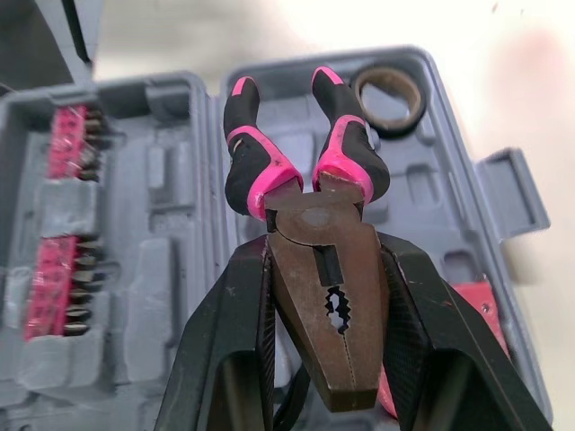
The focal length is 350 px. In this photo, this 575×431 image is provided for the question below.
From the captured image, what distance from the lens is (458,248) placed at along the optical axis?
170 millimetres

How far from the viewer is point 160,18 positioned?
0.813 ft

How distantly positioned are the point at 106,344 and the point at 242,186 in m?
0.11

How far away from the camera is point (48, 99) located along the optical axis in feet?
0.66

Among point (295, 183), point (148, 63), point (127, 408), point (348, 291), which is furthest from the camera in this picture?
point (148, 63)

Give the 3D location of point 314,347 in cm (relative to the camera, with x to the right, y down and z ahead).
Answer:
(0.5, 2.4, 6.5)

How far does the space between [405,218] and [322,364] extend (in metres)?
0.13

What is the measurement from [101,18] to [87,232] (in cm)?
17.5

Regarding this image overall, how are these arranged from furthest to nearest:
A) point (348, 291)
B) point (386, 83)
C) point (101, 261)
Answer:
point (386, 83), point (101, 261), point (348, 291)

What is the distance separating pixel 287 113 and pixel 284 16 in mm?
89

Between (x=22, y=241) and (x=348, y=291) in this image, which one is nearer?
(x=348, y=291)

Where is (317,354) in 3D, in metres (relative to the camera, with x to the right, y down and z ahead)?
(0.005, 0.025, 0.064)

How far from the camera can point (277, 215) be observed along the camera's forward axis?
88 mm

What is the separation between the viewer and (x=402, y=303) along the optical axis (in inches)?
2.61

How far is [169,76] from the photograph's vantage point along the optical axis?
0.648ft

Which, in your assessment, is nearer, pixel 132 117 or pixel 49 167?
pixel 49 167

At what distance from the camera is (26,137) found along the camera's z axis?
0.21 m

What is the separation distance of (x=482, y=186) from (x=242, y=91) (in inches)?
4.83

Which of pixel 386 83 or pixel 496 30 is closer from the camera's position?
pixel 386 83

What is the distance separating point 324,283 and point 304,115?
150 millimetres

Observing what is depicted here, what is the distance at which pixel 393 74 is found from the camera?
203mm

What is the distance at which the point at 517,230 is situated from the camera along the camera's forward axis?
0.16 m

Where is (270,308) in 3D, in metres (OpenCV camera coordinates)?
(-0.004, 0.019, 0.072)
